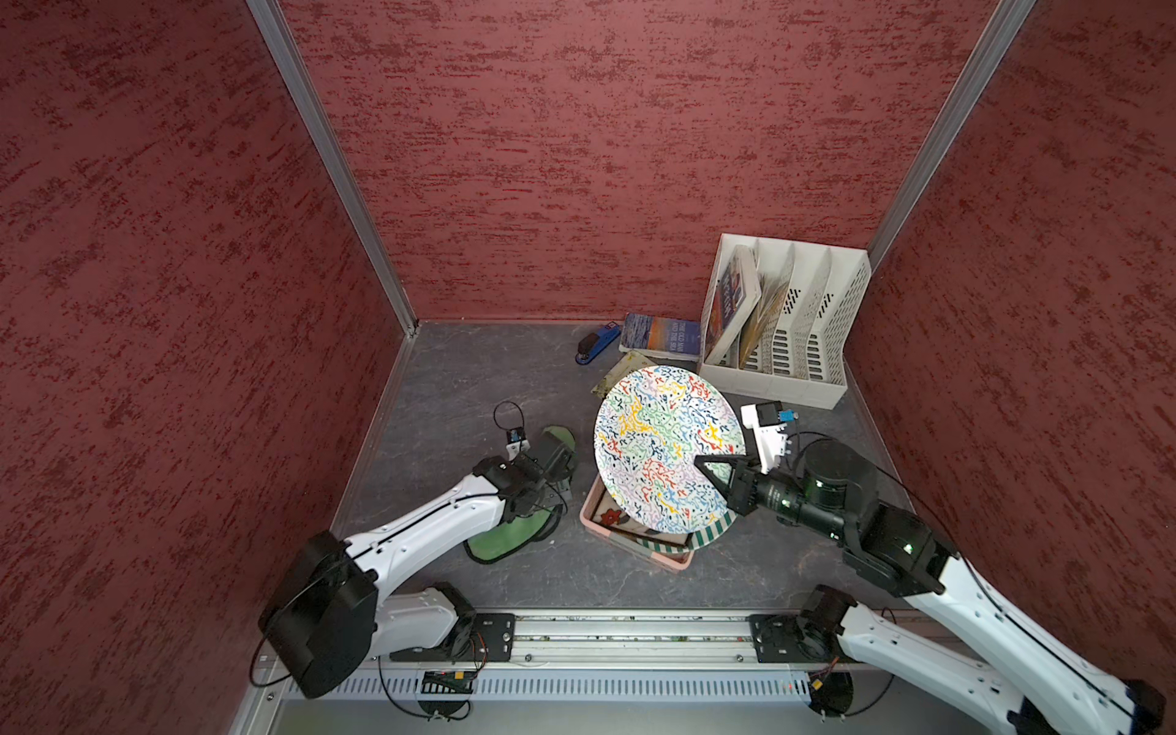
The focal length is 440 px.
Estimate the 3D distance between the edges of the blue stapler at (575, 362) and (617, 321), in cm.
15.6
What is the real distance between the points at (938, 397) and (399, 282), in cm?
125.7
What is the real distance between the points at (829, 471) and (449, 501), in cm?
43.5
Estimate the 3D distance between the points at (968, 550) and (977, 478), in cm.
13.9
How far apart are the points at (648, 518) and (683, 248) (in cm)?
66.4
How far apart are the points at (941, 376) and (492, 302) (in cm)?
105.0
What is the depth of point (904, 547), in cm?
46.7
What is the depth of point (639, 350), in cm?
115.2
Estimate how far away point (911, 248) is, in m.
0.97
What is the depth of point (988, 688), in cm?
50.7
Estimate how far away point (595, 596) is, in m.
0.80
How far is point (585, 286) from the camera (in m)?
1.17
